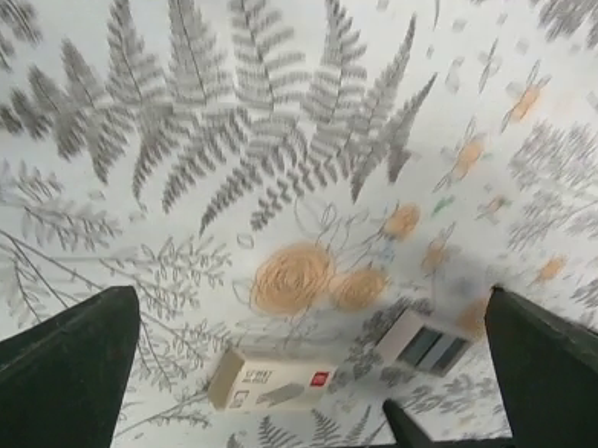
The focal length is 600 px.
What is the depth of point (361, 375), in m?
0.34
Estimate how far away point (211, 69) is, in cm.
19.4
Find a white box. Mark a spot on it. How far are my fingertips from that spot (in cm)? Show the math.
Where the fingertips would meet: at (312, 302), depth ≈ 14.9 cm
White box: at (254, 381), depth ≈ 27.0 cm
Ahead = object depth - fingertip depth = 27.0 - 14.9 = 12.1 cm
Right of the fingertips ≈ -2.7 cm
Down from the fingertips ≈ 5.0 cm
Distance = √(ahead² + right² + down²) = √(12.1² + (-2.7)² + 5.0²) = 13.4 cm
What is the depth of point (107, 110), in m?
0.18
